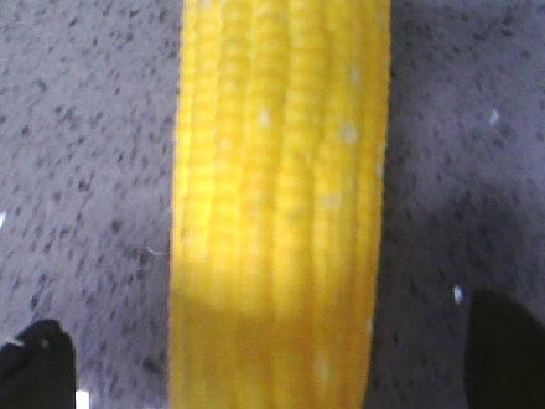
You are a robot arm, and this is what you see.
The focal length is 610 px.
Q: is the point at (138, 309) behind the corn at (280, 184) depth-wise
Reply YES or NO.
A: YES.
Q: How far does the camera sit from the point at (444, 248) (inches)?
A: 7.0
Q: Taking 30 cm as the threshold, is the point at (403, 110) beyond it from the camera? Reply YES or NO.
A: NO.
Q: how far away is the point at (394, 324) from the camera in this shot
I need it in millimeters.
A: 174
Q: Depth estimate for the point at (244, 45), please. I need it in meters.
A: 0.130
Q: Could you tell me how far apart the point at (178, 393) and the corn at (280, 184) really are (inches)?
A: 2.0
